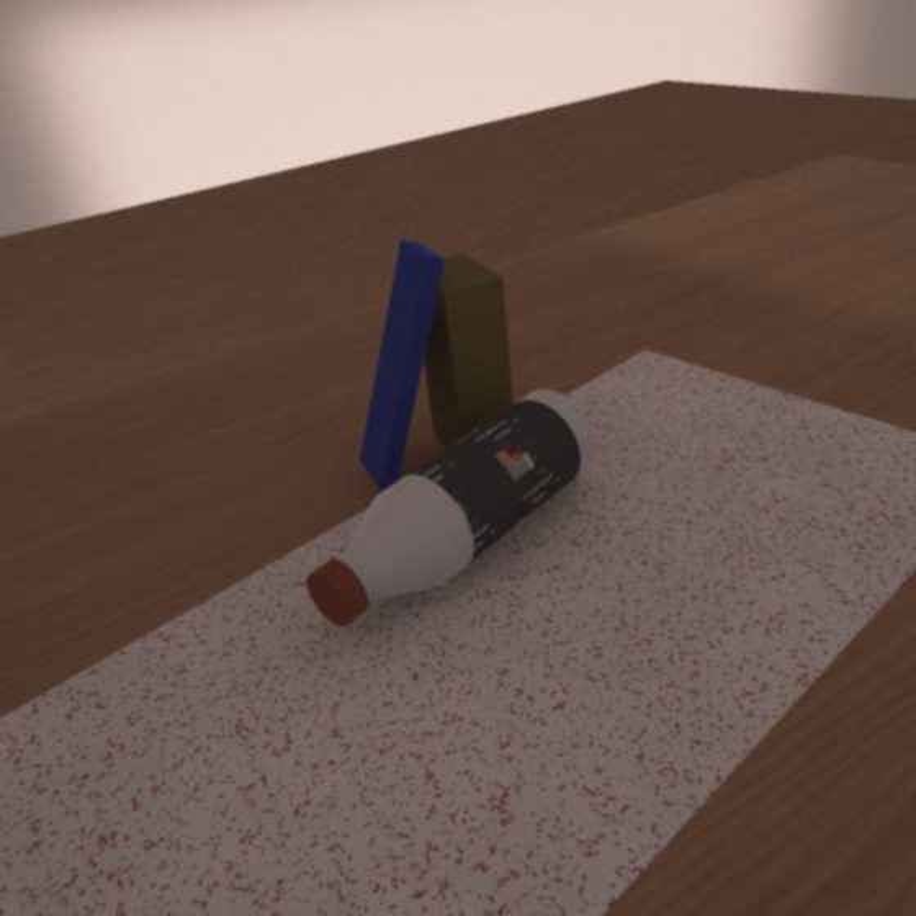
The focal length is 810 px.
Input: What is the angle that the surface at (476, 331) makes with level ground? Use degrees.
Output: Roughly 90°.
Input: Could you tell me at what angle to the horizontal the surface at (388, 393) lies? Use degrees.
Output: Roughly 70°.
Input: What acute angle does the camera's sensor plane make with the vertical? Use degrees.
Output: Roughly 32°.
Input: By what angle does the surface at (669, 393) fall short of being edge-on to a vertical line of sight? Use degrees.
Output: Roughly 90°.
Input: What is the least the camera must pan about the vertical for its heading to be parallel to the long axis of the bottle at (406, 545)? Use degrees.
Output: Roughly 46°.
